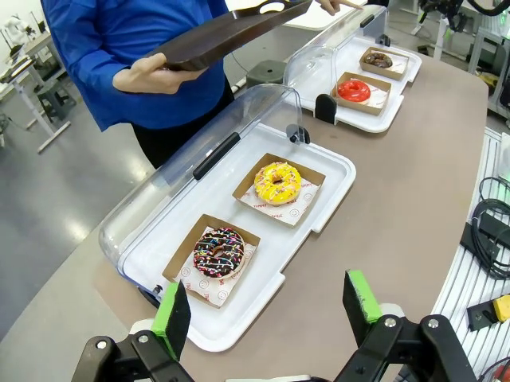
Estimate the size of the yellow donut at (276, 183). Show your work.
Real size ~ 9.1 cm
Endpoints: (254, 183), (300, 183)
Size in pixels = 300 - 254 = 46 px
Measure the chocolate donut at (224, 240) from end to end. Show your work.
Real size ~ 9.1 cm
Endpoints: (218, 228), (218, 278)
Size in pixels = 278 - 228 = 50 px
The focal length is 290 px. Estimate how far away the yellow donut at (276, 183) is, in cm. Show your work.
Depth = focal length * real size / size in pixels = 290 * 9.1 / 46 = 57.4 cm
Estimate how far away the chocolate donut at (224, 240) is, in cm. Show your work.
Depth = focal length * real size / size in pixels = 290 * 9.1 / 50 = 52.8 cm
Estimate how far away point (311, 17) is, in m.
1.116
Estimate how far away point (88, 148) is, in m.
2.302
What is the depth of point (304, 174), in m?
0.583
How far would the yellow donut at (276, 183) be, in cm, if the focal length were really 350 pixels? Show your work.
Depth = focal length * real size / size in pixels = 350 * 9.1 / 46 = 69.2 cm
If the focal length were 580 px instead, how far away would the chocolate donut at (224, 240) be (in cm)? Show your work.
Depth = focal length * real size / size in pixels = 580 * 9.1 / 50 = 105.6 cm
